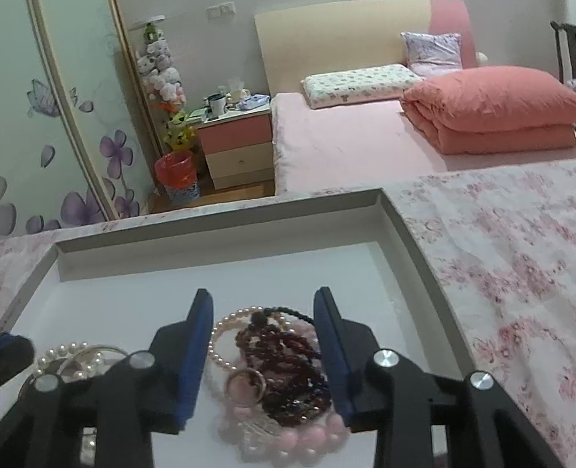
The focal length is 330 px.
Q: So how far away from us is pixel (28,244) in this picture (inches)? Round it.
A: Roughly 15 in from the viewpoint.
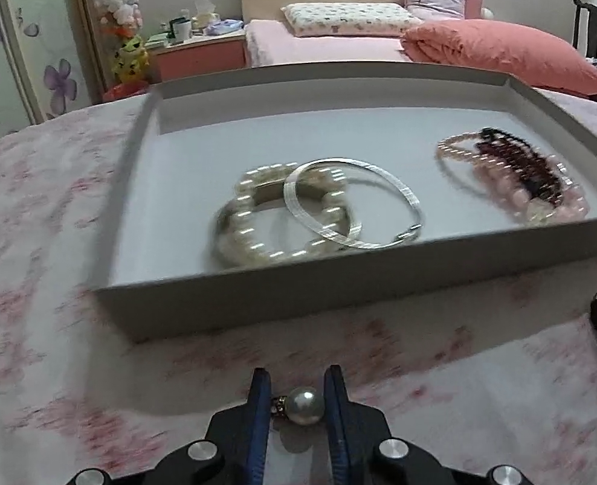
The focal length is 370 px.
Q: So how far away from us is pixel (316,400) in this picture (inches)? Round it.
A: Roughly 5 in from the viewpoint.
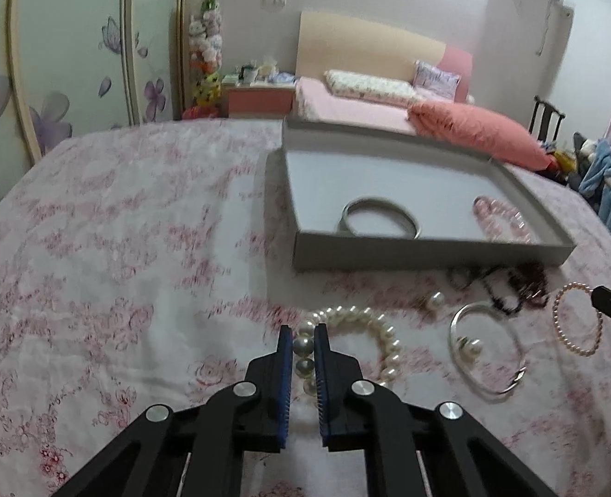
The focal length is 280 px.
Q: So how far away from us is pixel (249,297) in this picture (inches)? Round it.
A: Roughly 7 in from the viewpoint.
